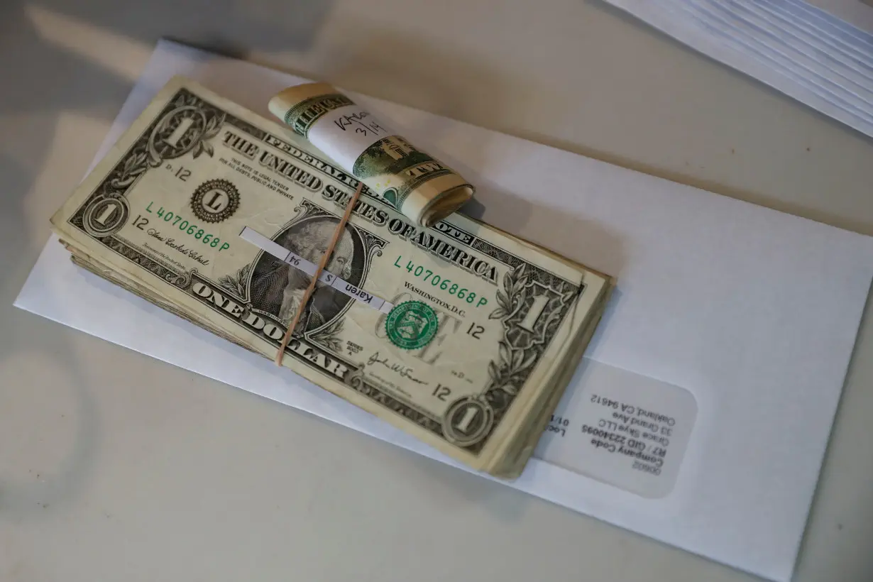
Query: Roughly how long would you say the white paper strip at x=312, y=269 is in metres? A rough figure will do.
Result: I'd say 0.05 meters.
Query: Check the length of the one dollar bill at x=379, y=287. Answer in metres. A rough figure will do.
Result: It's 0.16 meters long.
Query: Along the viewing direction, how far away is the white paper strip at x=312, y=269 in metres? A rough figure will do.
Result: Somewhere near 0.25 meters.
